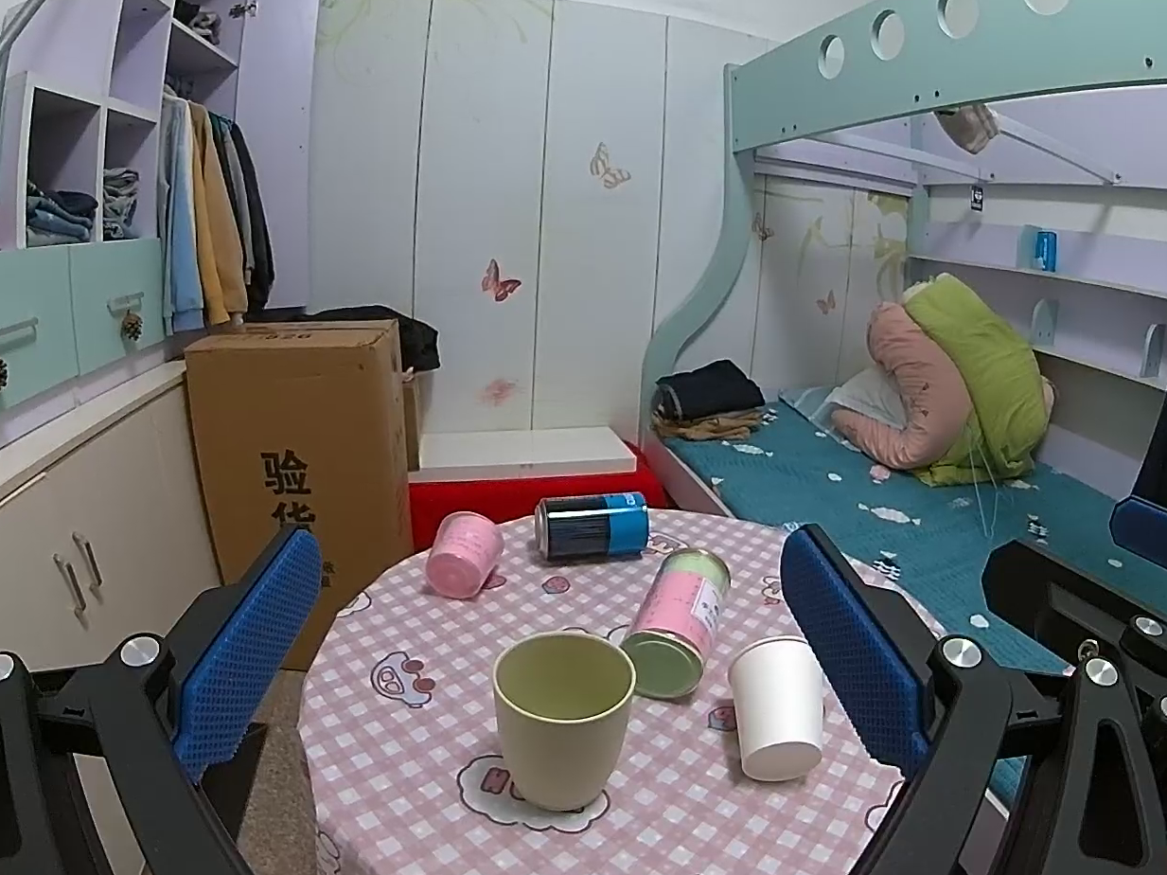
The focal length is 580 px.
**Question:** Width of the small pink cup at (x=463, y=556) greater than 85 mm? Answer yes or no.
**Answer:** no

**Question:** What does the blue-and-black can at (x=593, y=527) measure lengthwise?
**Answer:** approximately 118 mm

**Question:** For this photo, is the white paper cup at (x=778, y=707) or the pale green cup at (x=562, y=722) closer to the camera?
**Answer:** the pale green cup

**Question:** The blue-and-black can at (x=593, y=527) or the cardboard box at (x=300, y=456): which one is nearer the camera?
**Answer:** the blue-and-black can

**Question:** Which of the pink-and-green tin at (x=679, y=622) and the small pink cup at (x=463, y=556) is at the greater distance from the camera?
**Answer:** the small pink cup

